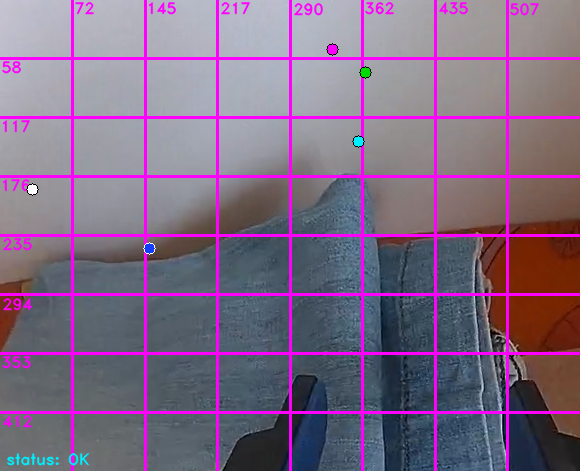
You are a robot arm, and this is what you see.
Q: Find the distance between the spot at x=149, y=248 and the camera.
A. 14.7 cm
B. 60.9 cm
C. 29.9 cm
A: C
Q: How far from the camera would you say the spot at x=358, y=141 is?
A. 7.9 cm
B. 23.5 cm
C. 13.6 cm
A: B
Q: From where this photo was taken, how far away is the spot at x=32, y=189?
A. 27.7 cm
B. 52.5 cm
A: A
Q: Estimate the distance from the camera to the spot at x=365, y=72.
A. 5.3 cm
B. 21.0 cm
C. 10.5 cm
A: B
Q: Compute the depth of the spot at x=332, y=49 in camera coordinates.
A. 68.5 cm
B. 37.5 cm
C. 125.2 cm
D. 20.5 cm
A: D
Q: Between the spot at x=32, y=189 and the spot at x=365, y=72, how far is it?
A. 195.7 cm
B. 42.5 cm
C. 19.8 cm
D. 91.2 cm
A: C
